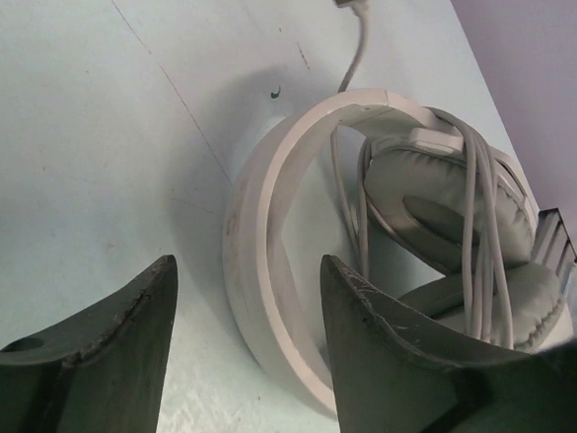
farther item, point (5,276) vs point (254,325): point (254,325)
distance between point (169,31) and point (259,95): 6.4 cm
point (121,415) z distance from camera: 8.3 cm
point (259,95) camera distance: 25.7 cm
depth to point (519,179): 24.9 cm
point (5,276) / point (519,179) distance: 25.9 cm
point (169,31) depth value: 22.0 cm
